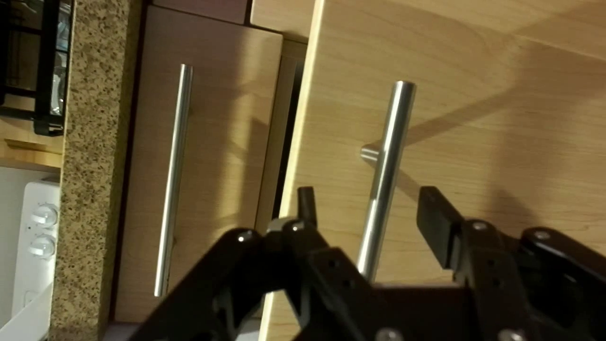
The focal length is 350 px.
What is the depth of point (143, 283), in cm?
34.1
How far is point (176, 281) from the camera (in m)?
0.347
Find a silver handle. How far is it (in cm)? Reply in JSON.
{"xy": [175, 162], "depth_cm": 30.1}
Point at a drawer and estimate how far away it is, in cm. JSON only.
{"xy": [232, 53], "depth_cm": 32.4}
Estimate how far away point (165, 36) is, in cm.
30.9
